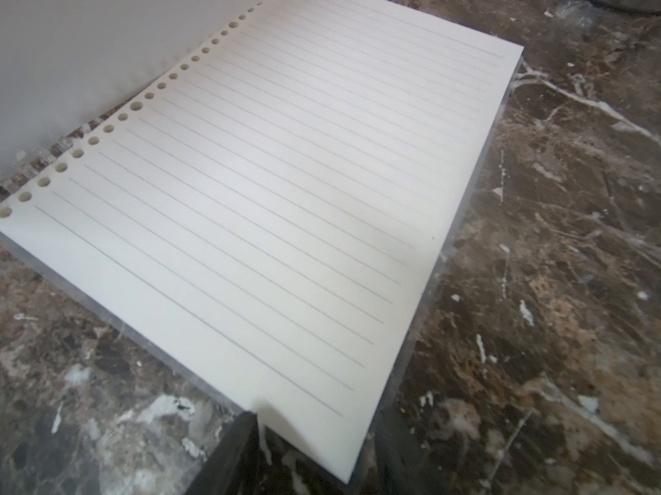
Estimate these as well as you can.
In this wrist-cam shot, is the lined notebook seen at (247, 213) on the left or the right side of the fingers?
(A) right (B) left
(B) left
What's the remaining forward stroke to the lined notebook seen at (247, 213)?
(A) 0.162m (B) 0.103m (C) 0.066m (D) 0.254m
(C) 0.066m
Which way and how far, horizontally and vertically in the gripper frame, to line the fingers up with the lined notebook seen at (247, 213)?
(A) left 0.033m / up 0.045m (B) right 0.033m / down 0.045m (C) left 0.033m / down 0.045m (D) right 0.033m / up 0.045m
(A) left 0.033m / up 0.045m
